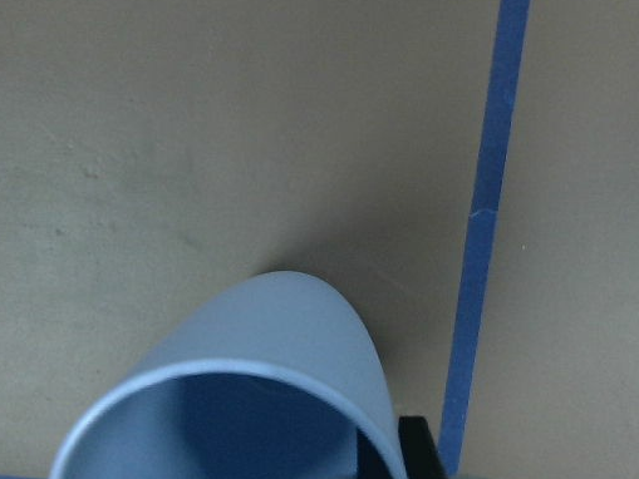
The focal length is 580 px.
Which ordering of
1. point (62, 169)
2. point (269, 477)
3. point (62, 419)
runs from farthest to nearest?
1. point (62, 419)
2. point (62, 169)
3. point (269, 477)

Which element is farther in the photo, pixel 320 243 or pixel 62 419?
pixel 62 419

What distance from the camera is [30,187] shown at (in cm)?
22.0

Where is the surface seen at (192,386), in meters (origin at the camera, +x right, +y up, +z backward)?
(-0.043, -0.050, -0.202)

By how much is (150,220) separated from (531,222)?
0.141 meters

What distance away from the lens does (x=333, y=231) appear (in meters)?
0.217

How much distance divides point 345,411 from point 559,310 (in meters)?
0.131

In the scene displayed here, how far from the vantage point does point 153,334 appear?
0.231 metres

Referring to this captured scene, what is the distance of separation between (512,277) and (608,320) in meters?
0.042

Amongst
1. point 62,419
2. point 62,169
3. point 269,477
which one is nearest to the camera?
point 269,477

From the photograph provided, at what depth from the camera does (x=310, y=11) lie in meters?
0.200

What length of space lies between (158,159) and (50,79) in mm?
46

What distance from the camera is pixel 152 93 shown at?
0.688 feet

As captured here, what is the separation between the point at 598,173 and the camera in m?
0.207

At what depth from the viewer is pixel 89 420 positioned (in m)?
0.131

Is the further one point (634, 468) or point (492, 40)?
point (634, 468)

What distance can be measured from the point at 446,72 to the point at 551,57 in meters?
0.037

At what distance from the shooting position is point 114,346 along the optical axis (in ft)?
0.764

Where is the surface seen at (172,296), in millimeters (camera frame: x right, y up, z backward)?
(-56, -22, -227)

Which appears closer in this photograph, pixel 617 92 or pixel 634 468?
pixel 617 92

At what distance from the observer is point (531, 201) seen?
0.690 feet

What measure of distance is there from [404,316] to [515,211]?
0.057 m

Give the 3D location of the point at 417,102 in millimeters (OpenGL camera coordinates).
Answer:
(35, 49, -205)
